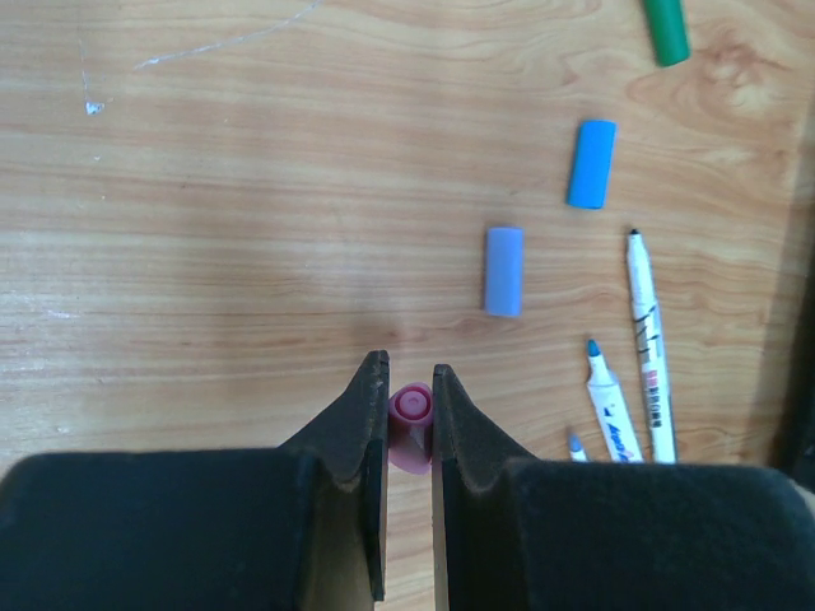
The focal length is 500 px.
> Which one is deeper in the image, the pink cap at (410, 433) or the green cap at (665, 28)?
the green cap
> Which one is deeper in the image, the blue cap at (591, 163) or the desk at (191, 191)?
the blue cap
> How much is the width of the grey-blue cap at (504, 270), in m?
0.013 m
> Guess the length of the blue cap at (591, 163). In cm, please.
3.1 cm
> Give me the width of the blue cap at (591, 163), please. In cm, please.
1.4 cm
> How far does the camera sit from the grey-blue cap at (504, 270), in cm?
17.1 cm
